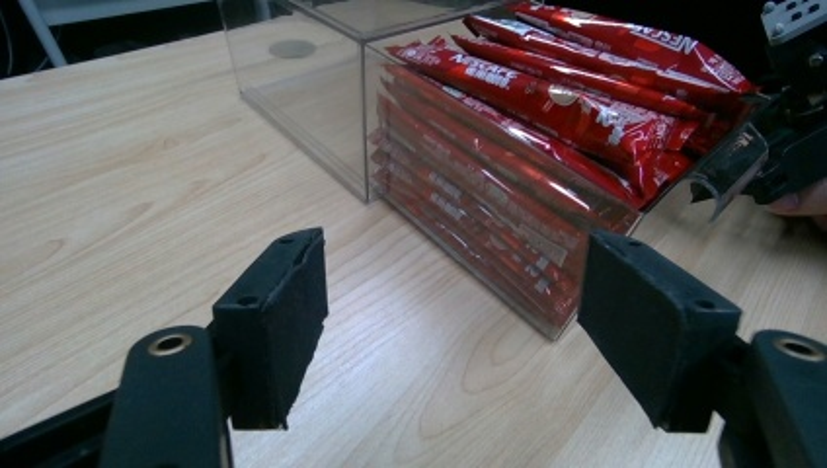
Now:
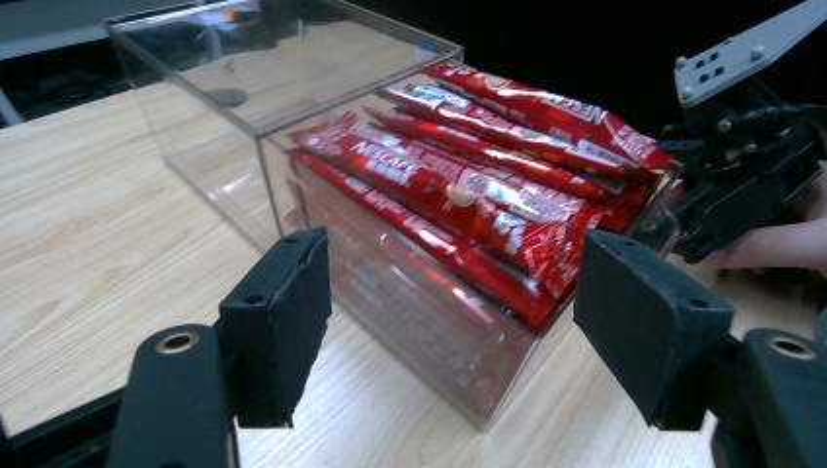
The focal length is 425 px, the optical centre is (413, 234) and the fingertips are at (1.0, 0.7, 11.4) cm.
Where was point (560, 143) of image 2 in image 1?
[649, 67]
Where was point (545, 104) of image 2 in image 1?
[633, 35]
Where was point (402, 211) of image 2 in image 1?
[499, 114]
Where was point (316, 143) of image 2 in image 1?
[414, 54]
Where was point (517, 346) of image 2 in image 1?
[616, 228]
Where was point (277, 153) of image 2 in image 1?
[375, 63]
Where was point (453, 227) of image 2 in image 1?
[549, 128]
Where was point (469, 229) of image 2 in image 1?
[566, 128]
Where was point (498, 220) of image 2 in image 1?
[602, 114]
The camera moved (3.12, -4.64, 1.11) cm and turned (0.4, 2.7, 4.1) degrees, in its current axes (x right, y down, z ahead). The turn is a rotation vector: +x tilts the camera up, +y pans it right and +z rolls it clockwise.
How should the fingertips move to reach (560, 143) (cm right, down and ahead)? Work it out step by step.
Same point in image 1: (649, 67)
Lens distortion: small
With the camera's turn undone = (649, 67) rotated by (-0.4, -2.7, -4.1) degrees = (611, 59)
Parallax in y = 59 - 143 = -84 px
Pixels from centre = 59 - 234 = -175 px
Depth = (focal length * move down - pixels from centre * move ahead) / parallax = (425 * (-4.64) - (-175) * 1.11) / (-84) = (-1972 - (-194.25)) / (-84) = -1777.75 / (-84) = 21.2 cm
Right of the camera = (x - centre x) * depth / focal length = (560 - 413) * 21.2 / 425 = 7.3 cm
Down from the camera = (y - centre y) * depth / focal length = (143 - 234) * 21.2 / 425 = -4.5 cm
From the fingertips = (right, down, depth) - fingertips = (7.3, -4.5, 21.2) - (1.0, 0.7, 11.4) = (6.3, -5.2, 9.8) cm
Would closing now pinch that exact spot? no
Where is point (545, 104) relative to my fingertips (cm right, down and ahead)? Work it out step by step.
Same point in image 1: (633, 35)
Lens distortion: small
With the camera's turn undone = (633, 35) rotated by (-0.4, -2.7, -4.1) degrees = (593, 29)
Parallax in y = 29 - 104 = -75 px
Pixels from centre = 29 - 234 = -205 px
Depth = (focal length * move down - pixels from centre * move ahead) / parallax = (425 * (-4.64) - (-205) * 1.11) / (-75) = (-1972 - (-227.55)) / (-75) = -1744.45 / (-75) = 23.3 cm
Right of the camera = (x - centre x) * depth / focal length = (545 - 413) * 23.3 / 425 = 7.2 cm
Down from the camera = (y - centre y) * depth / focal length = (104 - 234) * 23.3 / 425 = -7.1 cm
From the fingertips = (right, down, depth) - fingertips = (7.2, -7.1, 23.3) - (1.0, 0.7, 11.4) = (6.2, -7.8, 11.9) cm
Would closing now pinch that exact spot? no
